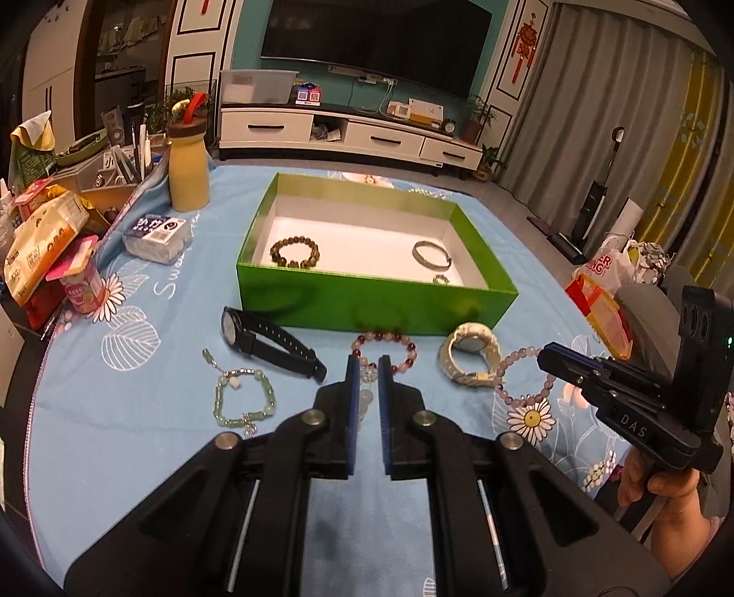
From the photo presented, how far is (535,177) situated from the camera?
2.178 meters

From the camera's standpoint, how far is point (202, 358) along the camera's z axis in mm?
217

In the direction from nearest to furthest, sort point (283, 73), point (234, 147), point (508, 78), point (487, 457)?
point (487, 457) < point (283, 73) < point (234, 147) < point (508, 78)

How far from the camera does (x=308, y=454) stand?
68mm

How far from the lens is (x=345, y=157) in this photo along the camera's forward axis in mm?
1881

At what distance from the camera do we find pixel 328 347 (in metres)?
0.262

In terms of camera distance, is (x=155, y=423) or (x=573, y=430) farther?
(x=573, y=430)

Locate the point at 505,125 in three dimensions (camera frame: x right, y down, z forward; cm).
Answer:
(137.4, -164.4, 219.8)

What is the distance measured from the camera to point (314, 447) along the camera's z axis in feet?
0.232

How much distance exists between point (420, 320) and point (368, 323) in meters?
0.053

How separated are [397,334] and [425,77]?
2.280 metres

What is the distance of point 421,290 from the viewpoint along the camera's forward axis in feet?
0.813

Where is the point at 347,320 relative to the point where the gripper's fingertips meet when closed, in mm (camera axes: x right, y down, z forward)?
(-19, -7, 136)

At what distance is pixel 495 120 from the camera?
7.044 feet

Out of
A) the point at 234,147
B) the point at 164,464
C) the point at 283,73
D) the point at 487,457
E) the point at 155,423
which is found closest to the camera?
the point at 487,457

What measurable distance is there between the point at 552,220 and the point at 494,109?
1171mm

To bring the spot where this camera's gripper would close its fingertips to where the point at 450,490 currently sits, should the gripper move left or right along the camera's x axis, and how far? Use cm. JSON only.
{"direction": "right", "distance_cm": 2.0}

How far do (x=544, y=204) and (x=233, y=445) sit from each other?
2.793m

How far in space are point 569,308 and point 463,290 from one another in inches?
12.90

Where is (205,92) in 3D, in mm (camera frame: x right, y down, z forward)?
(-1120, -1381, 1351)

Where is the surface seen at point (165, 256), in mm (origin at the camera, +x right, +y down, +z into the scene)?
(-242, -41, 275)

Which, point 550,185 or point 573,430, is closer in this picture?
point 573,430

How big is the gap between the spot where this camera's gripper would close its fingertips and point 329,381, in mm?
118

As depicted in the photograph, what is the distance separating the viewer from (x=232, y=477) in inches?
2.15

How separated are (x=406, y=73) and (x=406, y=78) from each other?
44 millimetres

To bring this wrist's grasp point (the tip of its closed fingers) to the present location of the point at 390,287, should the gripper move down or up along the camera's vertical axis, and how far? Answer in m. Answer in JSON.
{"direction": "up", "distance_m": 0.038}

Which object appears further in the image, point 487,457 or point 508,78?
point 508,78
